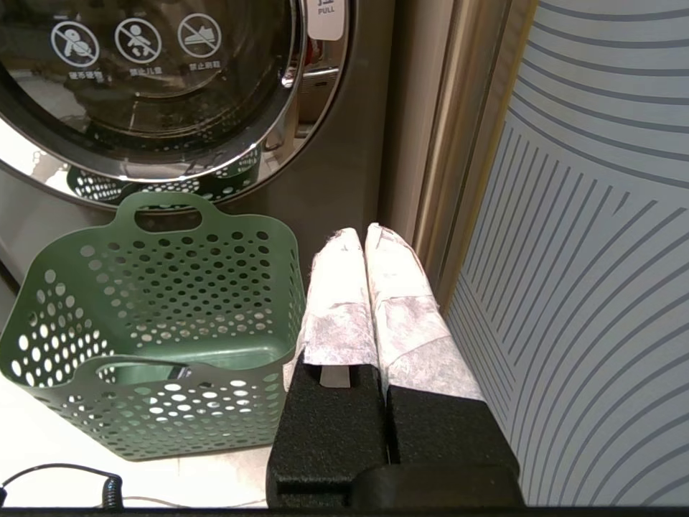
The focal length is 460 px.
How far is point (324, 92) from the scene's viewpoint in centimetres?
65.6

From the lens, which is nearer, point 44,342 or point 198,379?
point 198,379

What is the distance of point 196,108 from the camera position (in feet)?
2.075

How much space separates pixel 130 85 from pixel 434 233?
1.428 feet

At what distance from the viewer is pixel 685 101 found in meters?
0.207

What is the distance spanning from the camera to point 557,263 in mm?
317

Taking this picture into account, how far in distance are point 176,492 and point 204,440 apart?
4.12 inches

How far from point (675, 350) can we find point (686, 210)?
7.2 cm

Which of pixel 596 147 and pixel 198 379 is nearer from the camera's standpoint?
pixel 596 147

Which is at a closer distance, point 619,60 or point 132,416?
point 619,60

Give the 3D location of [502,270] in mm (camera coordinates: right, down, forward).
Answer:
(130, 10, 390)

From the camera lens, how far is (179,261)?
0.741m

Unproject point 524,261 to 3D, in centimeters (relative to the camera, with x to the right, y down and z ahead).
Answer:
(13.6, 0.3, 35.7)

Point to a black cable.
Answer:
(57,467)

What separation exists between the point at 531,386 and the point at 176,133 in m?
0.551

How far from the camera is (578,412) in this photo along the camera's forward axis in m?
0.321

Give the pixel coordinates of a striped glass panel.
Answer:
[639, 252]

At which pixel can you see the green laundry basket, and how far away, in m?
[151, 301], 0.790 m

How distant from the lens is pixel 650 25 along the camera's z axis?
217mm

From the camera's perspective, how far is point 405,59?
0.696 meters
